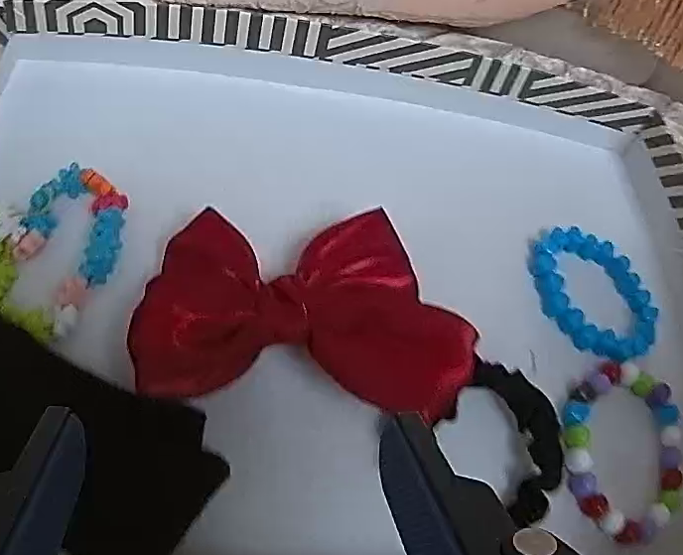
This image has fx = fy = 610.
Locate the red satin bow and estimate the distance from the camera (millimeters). column 303, row 305, 197 mm
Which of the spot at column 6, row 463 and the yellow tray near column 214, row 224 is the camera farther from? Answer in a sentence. I can't find the yellow tray in this picture.
